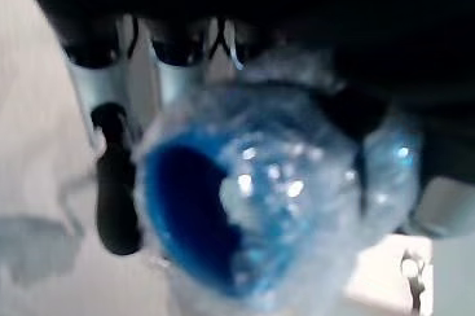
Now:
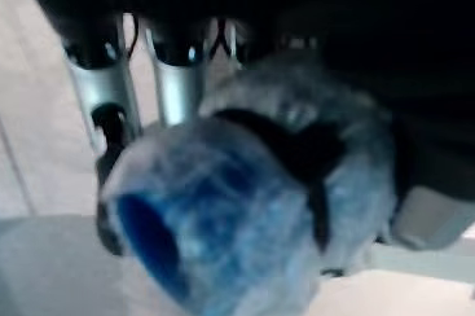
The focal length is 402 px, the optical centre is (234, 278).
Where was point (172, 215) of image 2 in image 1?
moved
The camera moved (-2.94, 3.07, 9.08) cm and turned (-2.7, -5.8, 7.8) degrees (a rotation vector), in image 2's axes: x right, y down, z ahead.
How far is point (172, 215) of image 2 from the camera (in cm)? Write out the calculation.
Same point in image 1: it moved, so can't triangulate
Depth: about 8.5 cm
